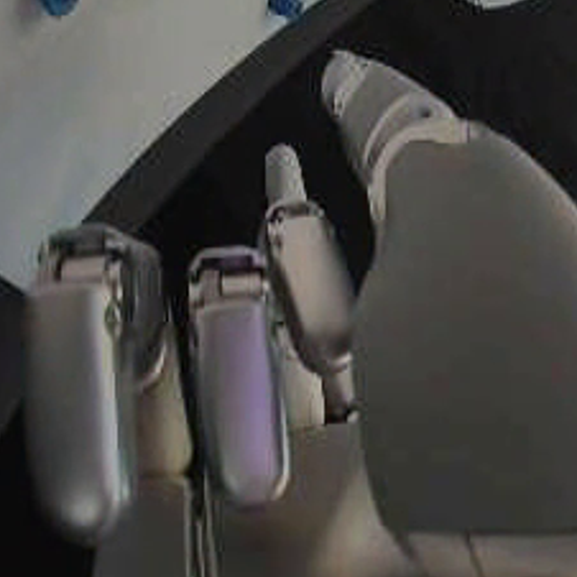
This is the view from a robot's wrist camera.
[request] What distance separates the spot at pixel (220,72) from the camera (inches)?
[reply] 9.2 in.
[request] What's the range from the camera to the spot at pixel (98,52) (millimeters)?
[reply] 136 mm.
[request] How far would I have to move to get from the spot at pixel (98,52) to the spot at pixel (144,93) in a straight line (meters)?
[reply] 0.047 m.
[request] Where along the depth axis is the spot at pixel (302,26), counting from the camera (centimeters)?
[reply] 30.7 cm.
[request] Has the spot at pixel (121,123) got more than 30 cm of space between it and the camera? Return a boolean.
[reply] False
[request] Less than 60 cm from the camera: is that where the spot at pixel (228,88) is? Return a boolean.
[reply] True
